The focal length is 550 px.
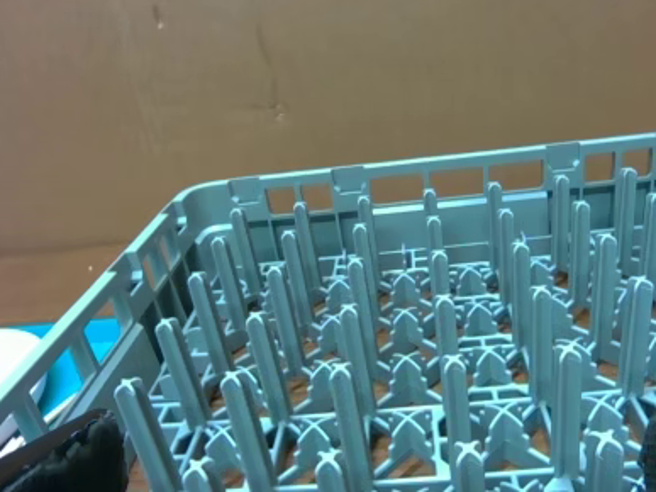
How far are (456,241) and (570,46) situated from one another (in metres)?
0.232

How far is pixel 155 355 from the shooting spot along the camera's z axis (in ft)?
1.319

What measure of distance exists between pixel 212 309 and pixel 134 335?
0.171 feet

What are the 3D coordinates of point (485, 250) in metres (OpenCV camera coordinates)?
(0.142, 0.004, 0.484)

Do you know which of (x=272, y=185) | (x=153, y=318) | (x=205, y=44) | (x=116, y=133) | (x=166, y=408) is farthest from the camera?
(x=116, y=133)

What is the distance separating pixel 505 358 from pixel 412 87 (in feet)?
1.032

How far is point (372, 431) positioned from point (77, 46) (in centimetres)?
49.9

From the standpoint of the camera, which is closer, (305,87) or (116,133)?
(305,87)

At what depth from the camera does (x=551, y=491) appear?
10.27 inches

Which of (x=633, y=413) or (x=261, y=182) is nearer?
(x=633, y=413)

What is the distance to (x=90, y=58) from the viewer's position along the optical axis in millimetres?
594

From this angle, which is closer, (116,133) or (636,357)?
(636,357)

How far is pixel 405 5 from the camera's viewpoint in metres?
0.526

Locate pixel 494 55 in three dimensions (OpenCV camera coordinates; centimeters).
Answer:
(16.7, -19.2, 53.4)

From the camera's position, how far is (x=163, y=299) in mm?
429

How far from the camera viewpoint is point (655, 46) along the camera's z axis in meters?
0.508

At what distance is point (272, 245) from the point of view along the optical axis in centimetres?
52.2

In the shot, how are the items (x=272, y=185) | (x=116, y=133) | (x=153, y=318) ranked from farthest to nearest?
1. (x=116, y=133)
2. (x=272, y=185)
3. (x=153, y=318)

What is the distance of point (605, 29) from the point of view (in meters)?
0.508

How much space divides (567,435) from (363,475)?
10.2cm

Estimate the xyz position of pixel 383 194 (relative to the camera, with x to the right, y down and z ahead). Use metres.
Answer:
(0.055, -0.050, 0.531)

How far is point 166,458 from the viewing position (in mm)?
295

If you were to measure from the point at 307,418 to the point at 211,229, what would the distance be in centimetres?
23.1
